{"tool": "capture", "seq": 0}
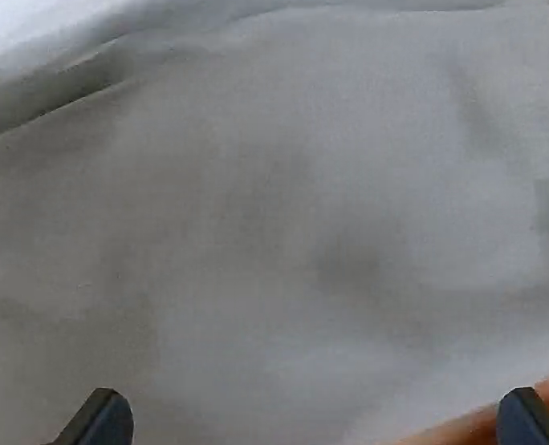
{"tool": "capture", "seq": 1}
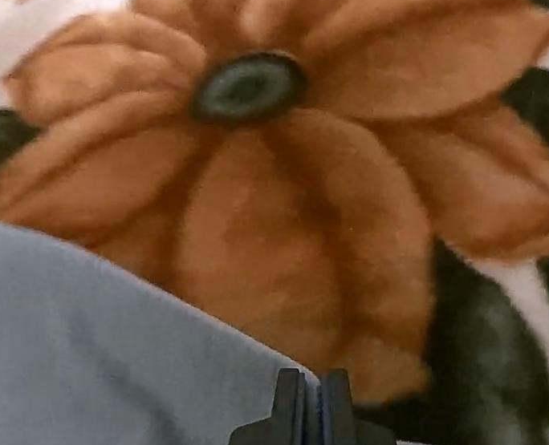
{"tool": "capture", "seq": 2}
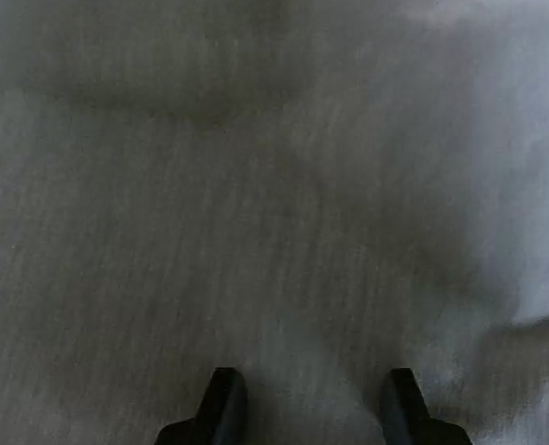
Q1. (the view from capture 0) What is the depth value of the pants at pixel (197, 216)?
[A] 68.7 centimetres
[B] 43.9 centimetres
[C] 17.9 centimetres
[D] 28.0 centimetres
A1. [C] 17.9 centimetres

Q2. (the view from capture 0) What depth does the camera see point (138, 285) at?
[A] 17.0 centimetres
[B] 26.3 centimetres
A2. [A] 17.0 centimetres

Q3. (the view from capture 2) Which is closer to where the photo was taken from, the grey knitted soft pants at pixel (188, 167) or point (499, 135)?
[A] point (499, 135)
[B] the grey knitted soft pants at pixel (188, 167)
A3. [A] point (499, 135)

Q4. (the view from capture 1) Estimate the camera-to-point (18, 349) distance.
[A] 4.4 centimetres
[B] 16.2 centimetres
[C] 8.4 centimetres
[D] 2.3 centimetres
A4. [B] 16.2 centimetres

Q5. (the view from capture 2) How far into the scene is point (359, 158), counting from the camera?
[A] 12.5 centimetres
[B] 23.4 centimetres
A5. [A] 12.5 centimetres

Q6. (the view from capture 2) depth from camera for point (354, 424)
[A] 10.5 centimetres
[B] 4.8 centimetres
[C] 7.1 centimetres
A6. [A] 10.5 centimetres

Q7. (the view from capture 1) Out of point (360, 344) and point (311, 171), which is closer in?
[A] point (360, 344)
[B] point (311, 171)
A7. [A] point (360, 344)

